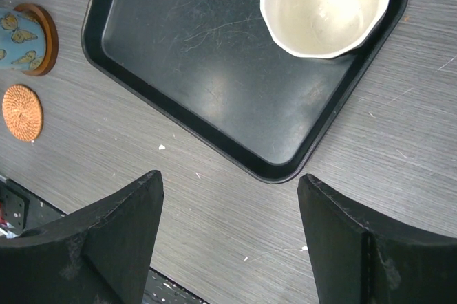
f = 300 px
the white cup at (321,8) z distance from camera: 28.6 cm.
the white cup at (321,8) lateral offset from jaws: Right 8.7 cm.
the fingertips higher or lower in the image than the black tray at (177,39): Lower.
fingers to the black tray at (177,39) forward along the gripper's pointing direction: 25.4 cm.
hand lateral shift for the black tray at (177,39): Left 6.8 cm.
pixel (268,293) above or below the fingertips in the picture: Below.
